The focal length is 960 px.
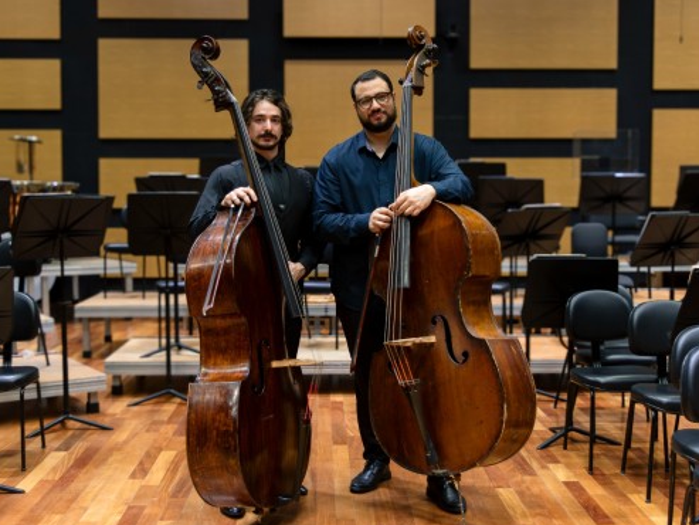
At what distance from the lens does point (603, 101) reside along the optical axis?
913 cm

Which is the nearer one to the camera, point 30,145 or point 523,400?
point 523,400

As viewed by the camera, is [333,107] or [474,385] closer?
[474,385]

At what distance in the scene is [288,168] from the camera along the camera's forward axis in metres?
3.54

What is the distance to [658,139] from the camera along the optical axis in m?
9.20

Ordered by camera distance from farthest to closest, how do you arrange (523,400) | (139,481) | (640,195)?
(640,195)
(139,481)
(523,400)

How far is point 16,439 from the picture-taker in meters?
4.59

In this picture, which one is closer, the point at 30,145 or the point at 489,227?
the point at 489,227

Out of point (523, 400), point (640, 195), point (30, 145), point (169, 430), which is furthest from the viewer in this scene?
point (30, 145)

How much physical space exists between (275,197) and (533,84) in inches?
246

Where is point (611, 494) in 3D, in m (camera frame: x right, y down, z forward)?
(1.01, 0.89, 3.71)

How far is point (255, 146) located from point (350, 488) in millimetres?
1348

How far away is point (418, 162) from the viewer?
345 centimetres

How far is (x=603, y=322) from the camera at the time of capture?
4.25 metres

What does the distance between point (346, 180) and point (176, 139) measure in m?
6.06

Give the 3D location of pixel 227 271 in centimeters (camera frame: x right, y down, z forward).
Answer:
(-37, 3, 288)

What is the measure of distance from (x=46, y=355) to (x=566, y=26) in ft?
19.5

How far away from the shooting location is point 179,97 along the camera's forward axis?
9189 mm

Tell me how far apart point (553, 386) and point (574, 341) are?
1.21 meters

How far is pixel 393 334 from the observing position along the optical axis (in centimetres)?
311

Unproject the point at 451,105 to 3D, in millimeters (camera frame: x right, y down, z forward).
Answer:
(973, -1493, 9175)

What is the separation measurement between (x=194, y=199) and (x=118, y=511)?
2034mm

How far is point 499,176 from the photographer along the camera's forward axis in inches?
265
